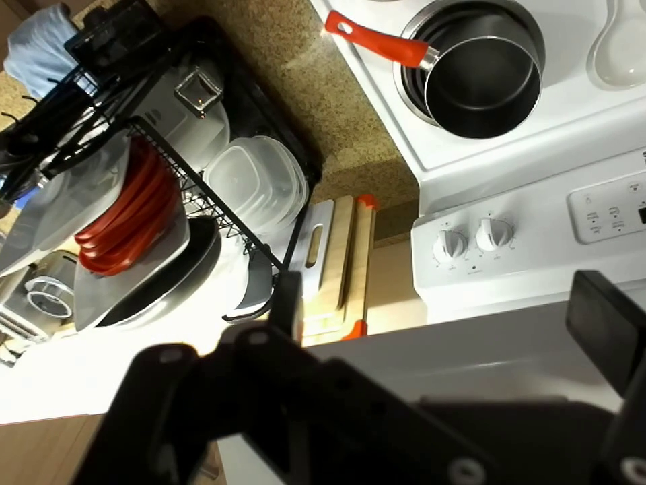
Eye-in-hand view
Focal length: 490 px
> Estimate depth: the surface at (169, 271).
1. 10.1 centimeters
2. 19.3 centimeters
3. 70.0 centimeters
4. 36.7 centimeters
3
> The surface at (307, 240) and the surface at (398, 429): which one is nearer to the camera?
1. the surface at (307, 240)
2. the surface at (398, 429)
2
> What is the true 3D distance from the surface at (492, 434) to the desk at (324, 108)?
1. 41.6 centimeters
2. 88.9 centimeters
2
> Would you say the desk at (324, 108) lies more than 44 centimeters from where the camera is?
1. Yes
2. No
1
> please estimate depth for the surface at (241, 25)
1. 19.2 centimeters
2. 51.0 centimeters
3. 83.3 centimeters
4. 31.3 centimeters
3
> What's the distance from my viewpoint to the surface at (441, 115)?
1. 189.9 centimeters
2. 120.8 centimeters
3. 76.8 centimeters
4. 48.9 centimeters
3
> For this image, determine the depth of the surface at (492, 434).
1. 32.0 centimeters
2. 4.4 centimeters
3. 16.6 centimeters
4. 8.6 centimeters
4
